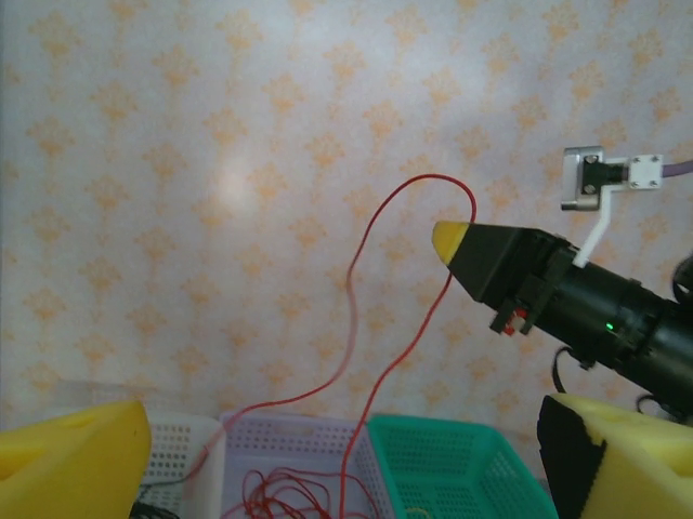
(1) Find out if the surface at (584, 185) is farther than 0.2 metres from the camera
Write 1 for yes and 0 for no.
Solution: 1
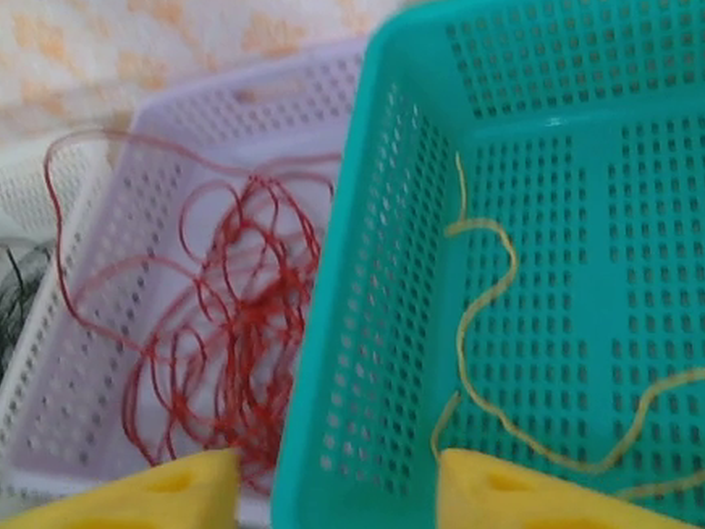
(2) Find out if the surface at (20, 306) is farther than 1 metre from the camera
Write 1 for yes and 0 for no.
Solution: 0
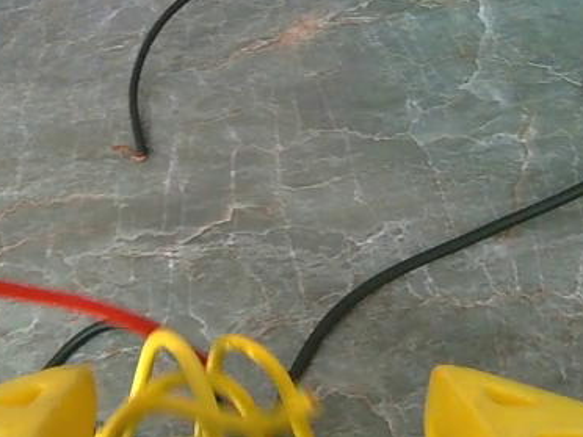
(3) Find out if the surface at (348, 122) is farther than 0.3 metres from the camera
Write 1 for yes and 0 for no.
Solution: 0
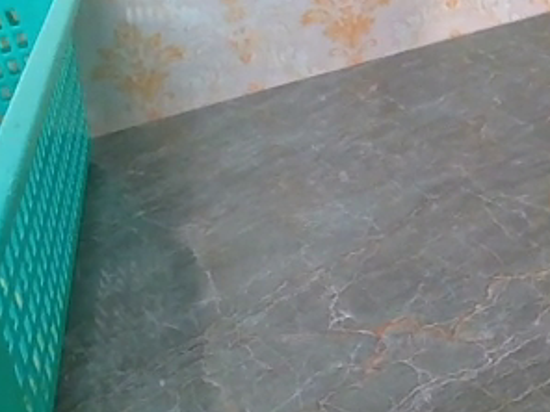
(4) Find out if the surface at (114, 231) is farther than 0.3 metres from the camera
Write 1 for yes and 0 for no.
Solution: 1
